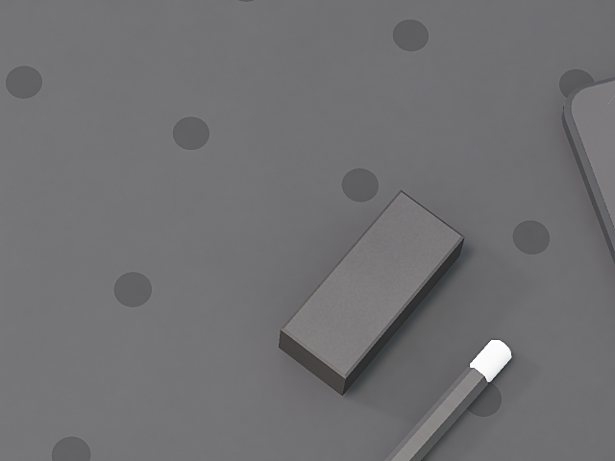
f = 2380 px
[request] Does the block located at (371, 292) fall at a range of less than 380 mm from the camera?
[reply] No
[request] Give the depth of the spot at (269, 230) relative to the camera. [millimeters]
[reply] Approximately 723 mm.
[request] What is the distance between the block located at (371, 292) and the spot at (330, 278), measured point to point? [millimeters]
[reply] Around 13 mm, point to point.
[request] Looking at this photo, what's the depth of the spot at (327, 6)? [millimeters]
[reply] 754 mm or so.
[request] Report the depth value at the spot at (257, 74). [millimeters]
[reply] 744 mm, roughly.
[request] How much distance separates the camera from the spot at (402, 256)? [millimeters]
[reply] Looks like 704 mm.
[request] What is the distance between the camera and the spot at (330, 278)? [millimeters]
[reply] Roughly 700 mm from the viewpoint.
